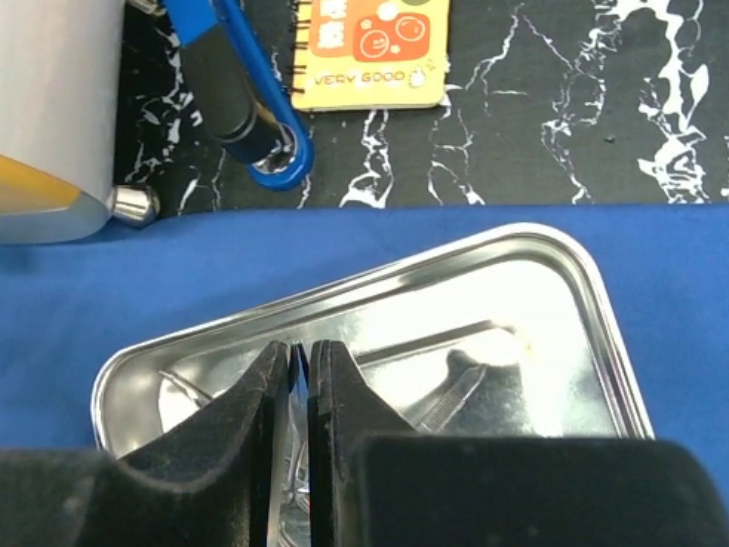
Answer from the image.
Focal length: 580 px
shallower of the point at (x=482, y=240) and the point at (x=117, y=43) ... the point at (x=482, y=240)
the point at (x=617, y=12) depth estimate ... 27.8 cm
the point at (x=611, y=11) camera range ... 27.9 cm
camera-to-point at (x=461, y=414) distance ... 27.2 cm
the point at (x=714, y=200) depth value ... 25.8 cm
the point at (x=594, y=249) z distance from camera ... 26.1 cm
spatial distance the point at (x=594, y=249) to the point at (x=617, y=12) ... 11.4 cm
